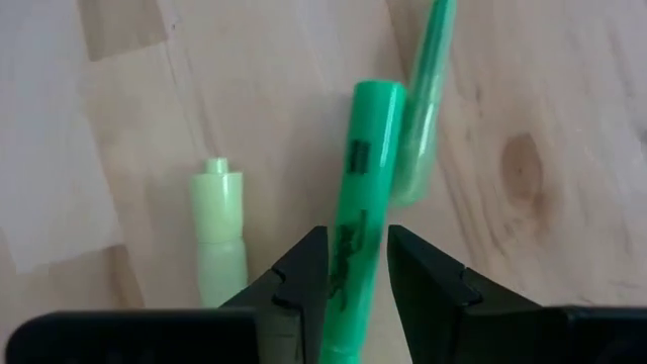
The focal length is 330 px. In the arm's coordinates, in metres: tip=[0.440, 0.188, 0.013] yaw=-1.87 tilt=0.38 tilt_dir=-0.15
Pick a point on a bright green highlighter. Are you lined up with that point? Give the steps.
Bright green highlighter: at (364, 172)
Spot straight below the gripper: (361, 237)
Offset right in the picture ≈ 0.000 m
Offset up in the picture ≈ 0.022 m
Picture right, in the arm's axes = (cos(yaw), sin(yaw)) = (cos(-1.87), sin(-1.87)) = (-0.295, -0.956)
Picture up, in the arm's axes = (-sin(yaw), cos(yaw)) = (0.956, -0.295)
Move = offset right × picture right + offset up × picture up = 0.000 × (-0.295, -0.956) + 0.022 × (0.956, -0.295) = (0.021, -0.006) m
Target = tip + move = (0.440, 0.188) + (0.021, -0.006) = (0.461, 0.182) m
Length of the move = √(0.021² + (-0.006)²) = 0.022 m
Lined up (within 0.02 m)? 0.022 ≥ 0.02, so no
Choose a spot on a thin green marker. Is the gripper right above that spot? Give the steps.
Thin green marker: at (425, 92)
Spot straight below the gripper: (361, 237)
Offset right in the picture ≈ 0.023 m
Offset up in the picture ≈ 0.051 m
Picture right, in the arm's axes = (cos(yaw), sin(yaw)) = (cos(-1.87), sin(-1.87)) = (-0.295, -0.956)
Picture up, in the arm's axes = (-sin(yaw), cos(yaw)) = (0.956, -0.295)
Move = offset right × picture right + offset up × picture up = 0.023 × (-0.295, -0.956) + 0.051 × (0.956, -0.295) = (0.042, -0.037) m
Target = tip + move = (0.440, 0.188) + (0.042, -0.037) = (0.482, 0.151) m
Length of the move = √(0.042² + (-0.037)²) = 0.056 m
Lined up (within 0.02 m)? 0.056 ≥ 0.02, so no
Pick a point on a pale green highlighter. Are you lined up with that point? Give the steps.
Pale green highlighter: at (217, 228)
Spot straight below the gripper: (361, 237)
Offset right in the picture ≈ -0.047 m
Offset up in the picture ≈ 0.003 m
Picture right, in the arm's axes = (cos(yaw), sin(yaw)) = (cos(-1.87), sin(-1.87)) = (-0.295, -0.956)
Picture up, in the arm's axes = (-sin(yaw), cos(yaw)) = (0.956, -0.295)
Move = offset right × picture right + offset up × picture up = -0.047 × (-0.295, -0.956) + 0.003 × (0.956, -0.295) = (0.017, 0.044) m
Target = tip + move = (0.440, 0.188) + (0.017, 0.044) = (0.457, 0.232) m
Length of the move = √(0.017² + 0.044²) = 0.047 m
Lined up (within 0.02 m)? 0.047 ≥ 0.02, so no
